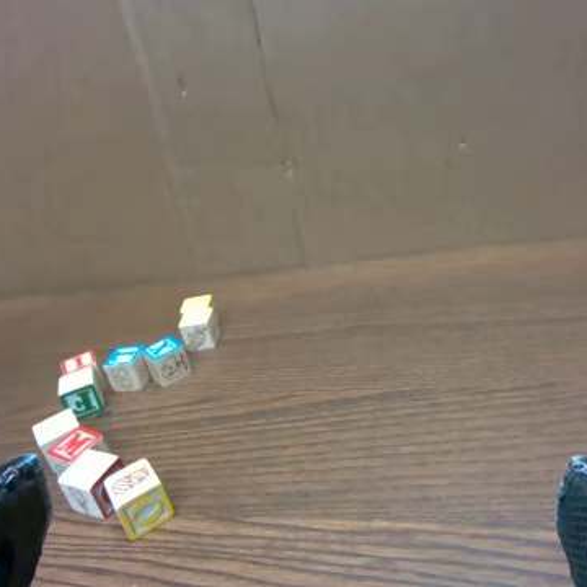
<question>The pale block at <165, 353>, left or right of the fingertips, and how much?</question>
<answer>From here, 122 millimeters to the left.</answer>
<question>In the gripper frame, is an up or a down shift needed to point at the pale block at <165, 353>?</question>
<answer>Go down.</answer>
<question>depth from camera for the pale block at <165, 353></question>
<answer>Around 468 millimeters.</answer>
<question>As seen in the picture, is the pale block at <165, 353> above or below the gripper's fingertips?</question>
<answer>The pale block at <165, 353> appears above the gripper's fingertips in the picture.</answer>
